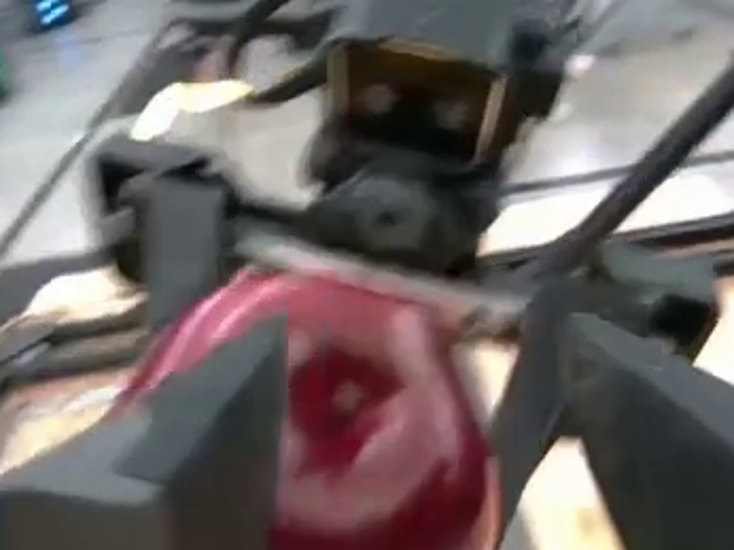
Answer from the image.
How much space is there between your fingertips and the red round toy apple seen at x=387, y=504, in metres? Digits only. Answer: 0.026
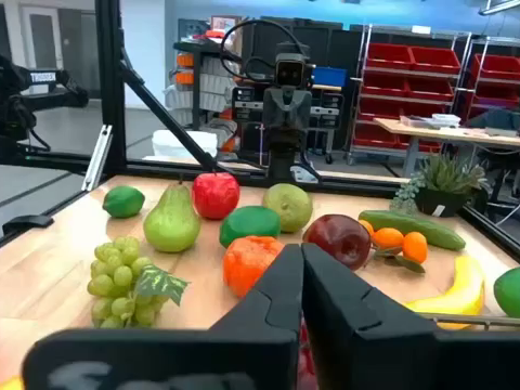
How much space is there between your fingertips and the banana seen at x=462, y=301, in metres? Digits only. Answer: 0.326
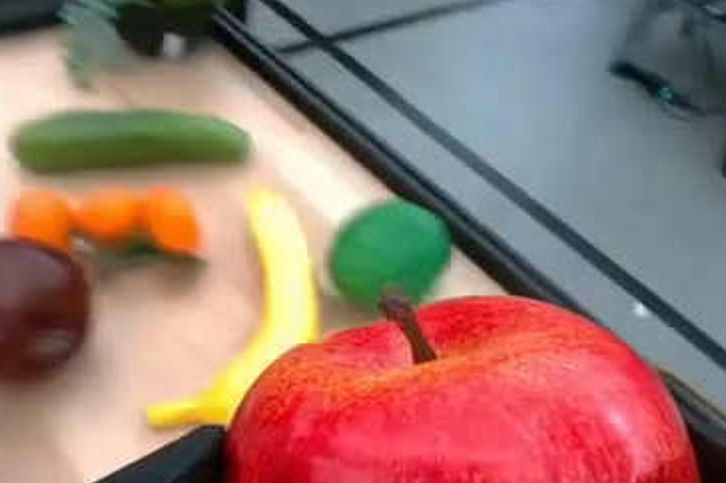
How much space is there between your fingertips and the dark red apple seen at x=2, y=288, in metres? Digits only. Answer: 0.289
